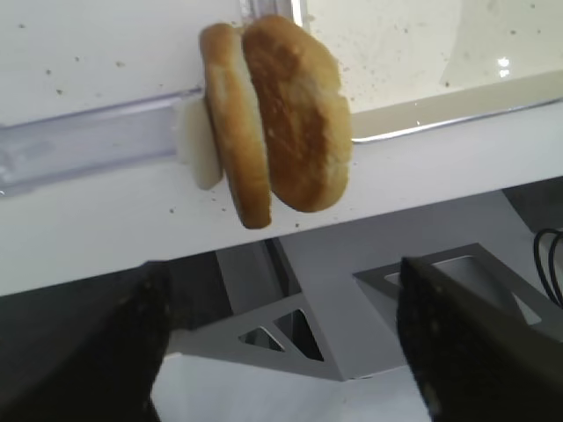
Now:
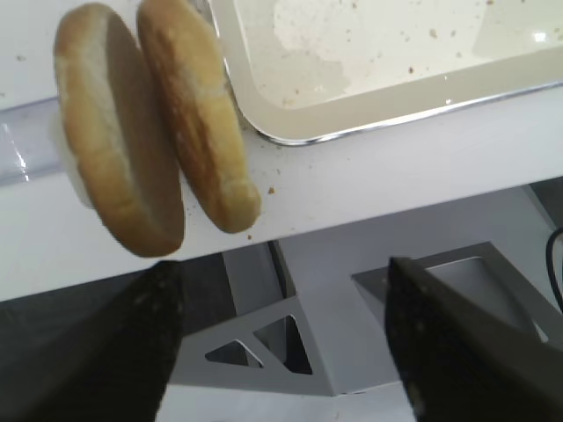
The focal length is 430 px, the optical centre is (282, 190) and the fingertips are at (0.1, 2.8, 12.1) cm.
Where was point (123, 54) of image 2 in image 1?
[249, 64]
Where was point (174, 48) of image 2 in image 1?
[300, 61]
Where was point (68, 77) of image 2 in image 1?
[226, 80]
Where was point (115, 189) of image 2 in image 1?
[257, 166]
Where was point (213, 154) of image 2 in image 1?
[326, 141]
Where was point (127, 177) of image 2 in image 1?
[264, 158]
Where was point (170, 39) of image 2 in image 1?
[295, 53]
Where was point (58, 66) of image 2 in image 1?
[213, 71]
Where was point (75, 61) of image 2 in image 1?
[229, 68]
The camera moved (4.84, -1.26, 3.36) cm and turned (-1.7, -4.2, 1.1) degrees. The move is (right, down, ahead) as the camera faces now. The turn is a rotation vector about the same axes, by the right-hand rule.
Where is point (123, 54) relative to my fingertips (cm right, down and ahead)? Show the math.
Same point in image 1: (249, 64)
Lens distortion: small
With the camera's turn undone = (249, 64) rotated by (1.7, 4.2, -1.1) degrees = (278, 51)
Shift in x = 278 - 123 = 155 px
Pixels from centre = 278 - 282 = -4 px
Depth = (focal length · move right - pixels from centre · move ahead) / shift = (430 · 4.84 - (-4) · 3.36) / 155 = (2081.2 - (-13.44)) / 155 = 2094.64 / 155 = 13.5 cm
Right of the camera = (x - centre x) · depth / focal length = (123 - 282) · 13.5 / 430 = -5.0 cm
Down from the camera = (y - centre y) · depth / focal length = (54 - 190) · 13.5 / 430 = -4.3 cm
Offset = (right, down, depth) - fingertips = (-5.0, -4.3, 13.5) - (0.1, 2.8, 12.1) = (-5.1, -7.1, 1.4) cm
Is that point where the fingertips would close? no
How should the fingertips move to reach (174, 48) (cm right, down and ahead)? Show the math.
Same point in image 1: (300, 61)
Lens distortion: small
With the camera's turn undone = (300, 61) rotated by (1.7, 4.2, -1.1) degrees = (329, 46)
Shift in x = 329 - 174 = 155 px
Pixels from centre = 329 - 282 = 47 px
Depth = (focal length · move right - pixels from centre · move ahead) / shift = (430 · 4.84 - 47 · 3.36) / 155 = (2081.2 - 157.92) / 155 = 1923.28 / 155 = 12.4 cm
Right of the camera = (x - centre x) · depth / focal length = (174 - 282) · 12.4 / 430 = -3.1 cm
Down from the camera = (y - centre y) · depth / focal length = (48 - 190) · 12.4 / 430 = -4.1 cm
Offset = (right, down, depth) - fingertips = (-3.1, -4.1, 12.4) - (0.1, 2.8, 12.1) = (-3.2, -6.9, 0.3) cm
Is that point where the fingertips would close? no
